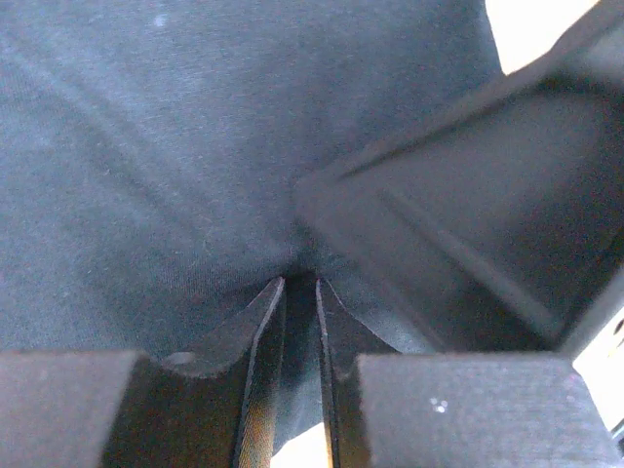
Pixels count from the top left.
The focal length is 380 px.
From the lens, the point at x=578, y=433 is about 3.0 centimetres away.
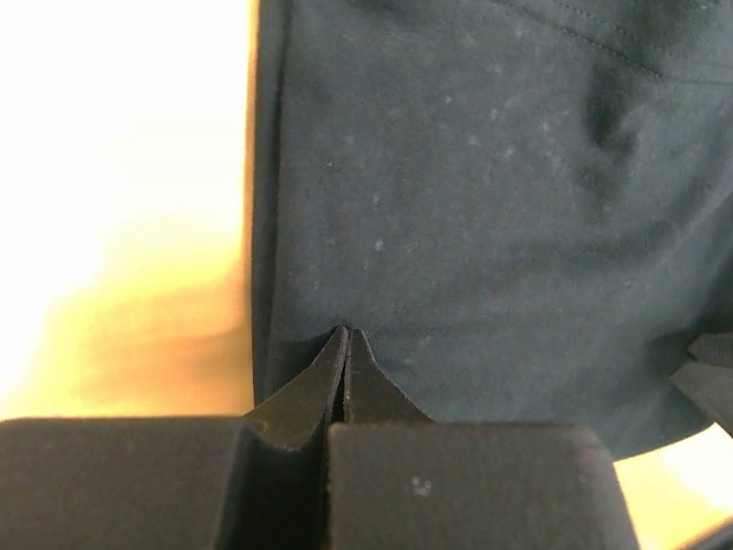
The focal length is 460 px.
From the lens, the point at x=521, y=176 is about 16.3 centimetres away.
